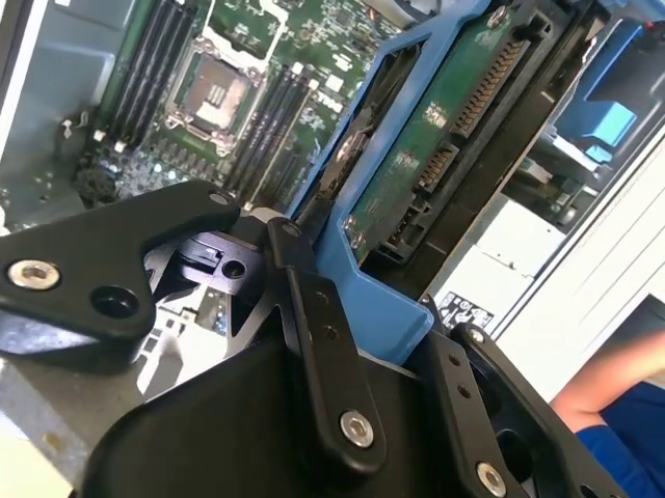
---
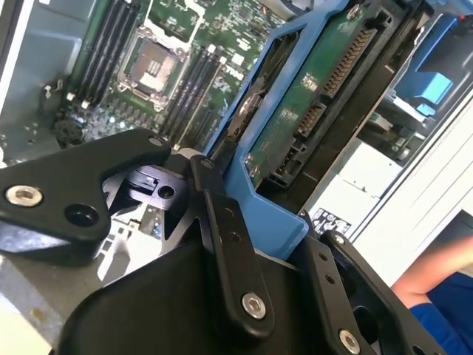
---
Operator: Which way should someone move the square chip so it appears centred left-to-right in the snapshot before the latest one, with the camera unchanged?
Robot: Right
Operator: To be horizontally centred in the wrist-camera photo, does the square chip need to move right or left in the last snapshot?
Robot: Right
